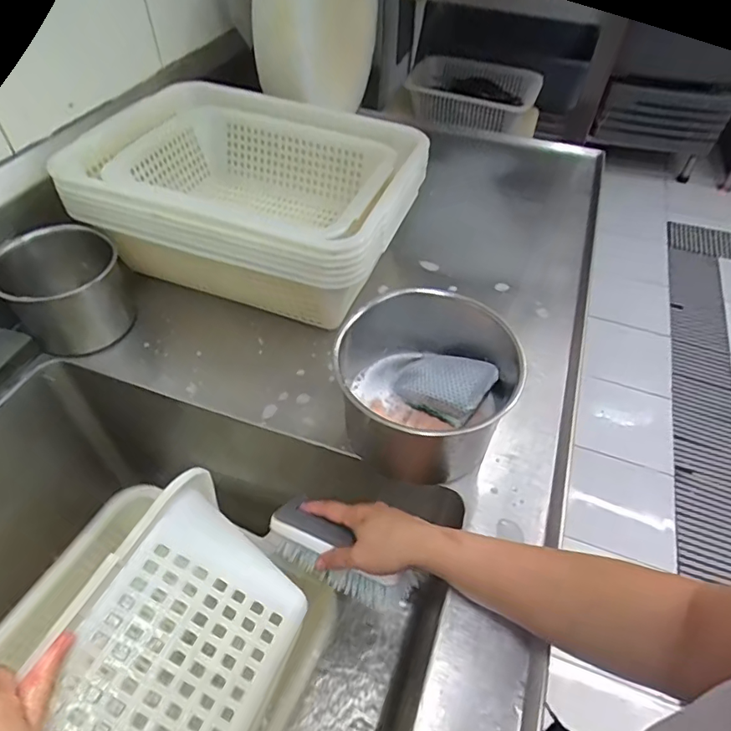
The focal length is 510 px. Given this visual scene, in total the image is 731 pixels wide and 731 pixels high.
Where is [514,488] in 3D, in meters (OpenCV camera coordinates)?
(0.150, 0.123, 0.514)

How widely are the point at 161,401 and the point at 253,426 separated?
0.12m

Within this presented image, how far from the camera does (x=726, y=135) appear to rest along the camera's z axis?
199.7cm

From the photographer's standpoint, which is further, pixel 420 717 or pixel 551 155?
pixel 551 155

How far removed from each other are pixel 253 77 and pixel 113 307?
0.52 metres

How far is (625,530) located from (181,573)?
161.9cm

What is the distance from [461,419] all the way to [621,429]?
4.622 feet

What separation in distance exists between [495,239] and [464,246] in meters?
0.08

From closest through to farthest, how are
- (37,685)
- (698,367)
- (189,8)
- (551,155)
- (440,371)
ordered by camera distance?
(37,685)
(440,371)
(189,8)
(551,155)
(698,367)

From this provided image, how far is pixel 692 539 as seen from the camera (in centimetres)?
156.9

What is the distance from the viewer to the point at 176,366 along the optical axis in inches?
24.30

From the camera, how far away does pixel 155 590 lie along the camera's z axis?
1.071 feet

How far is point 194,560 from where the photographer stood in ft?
1.13

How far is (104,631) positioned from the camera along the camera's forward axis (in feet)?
1.01

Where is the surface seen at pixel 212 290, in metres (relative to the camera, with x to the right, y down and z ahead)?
(-0.207, -0.102, 0.694)

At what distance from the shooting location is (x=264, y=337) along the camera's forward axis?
0.65m

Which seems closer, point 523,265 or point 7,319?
point 7,319

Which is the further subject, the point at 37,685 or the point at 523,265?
the point at 523,265

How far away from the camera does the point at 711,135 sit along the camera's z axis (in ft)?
6.71

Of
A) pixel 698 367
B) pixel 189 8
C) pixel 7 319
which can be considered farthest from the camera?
pixel 698 367

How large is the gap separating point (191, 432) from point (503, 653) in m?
0.43

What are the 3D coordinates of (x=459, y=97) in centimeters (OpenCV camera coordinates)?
(24.6, -70.0, 133.4)

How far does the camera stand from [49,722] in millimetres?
277
